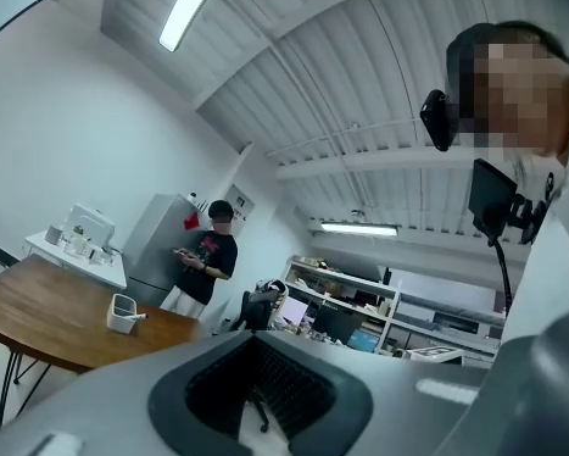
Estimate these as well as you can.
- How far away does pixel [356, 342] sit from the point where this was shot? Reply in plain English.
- Depth: 1.92 m.
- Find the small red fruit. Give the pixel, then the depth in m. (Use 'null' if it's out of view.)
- null
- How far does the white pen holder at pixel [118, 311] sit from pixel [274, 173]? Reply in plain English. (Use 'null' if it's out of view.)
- It comes to 2.81 m.
